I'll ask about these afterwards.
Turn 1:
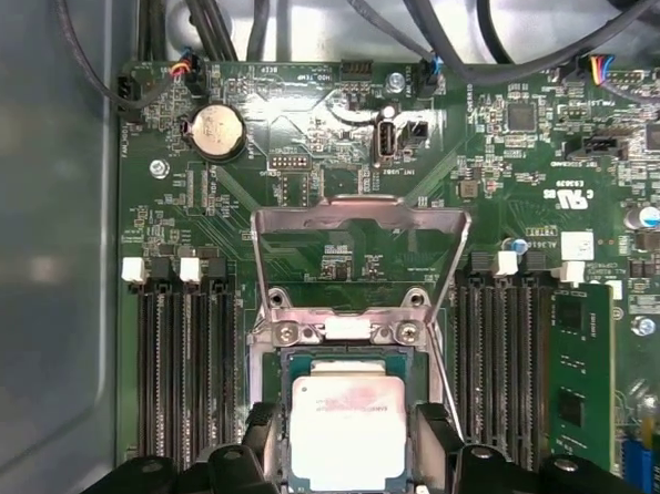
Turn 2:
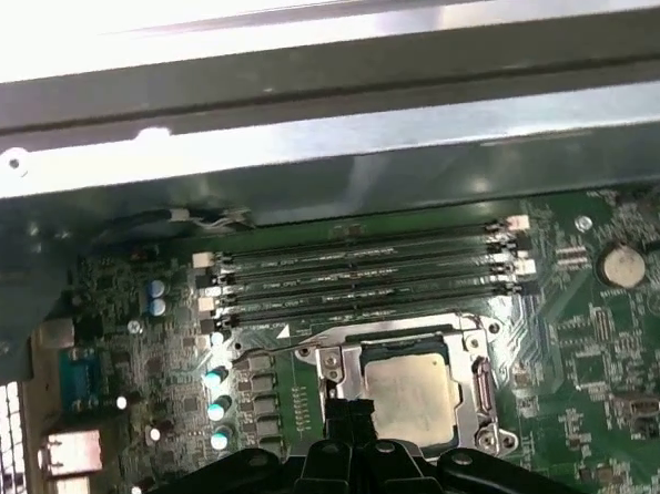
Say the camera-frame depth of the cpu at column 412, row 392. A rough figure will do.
about 21 cm
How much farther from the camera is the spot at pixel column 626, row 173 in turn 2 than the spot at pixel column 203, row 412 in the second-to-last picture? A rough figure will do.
3 cm
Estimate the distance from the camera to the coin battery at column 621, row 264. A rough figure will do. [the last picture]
about 21 cm
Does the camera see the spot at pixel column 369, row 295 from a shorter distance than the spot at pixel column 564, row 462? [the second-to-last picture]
no
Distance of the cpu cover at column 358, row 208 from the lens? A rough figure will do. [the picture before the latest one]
about 17 cm
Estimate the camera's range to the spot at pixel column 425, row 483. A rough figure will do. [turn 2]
about 9 cm
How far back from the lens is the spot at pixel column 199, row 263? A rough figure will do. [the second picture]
about 20 cm
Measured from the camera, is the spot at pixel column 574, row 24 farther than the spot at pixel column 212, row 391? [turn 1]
yes
